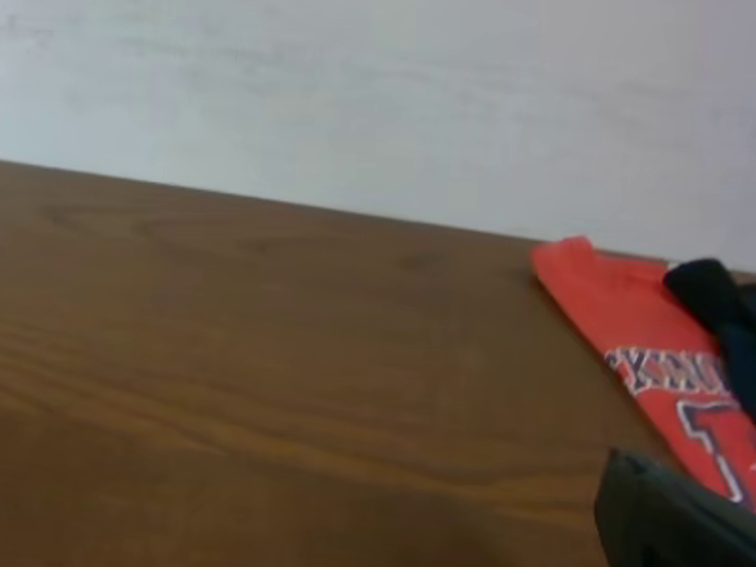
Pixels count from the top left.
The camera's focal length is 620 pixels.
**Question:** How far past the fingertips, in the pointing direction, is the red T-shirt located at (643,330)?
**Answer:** Close to 33.0 cm.

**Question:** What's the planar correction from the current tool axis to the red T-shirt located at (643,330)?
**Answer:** The gripper should go 26.2 cm right and 15.5 cm down.

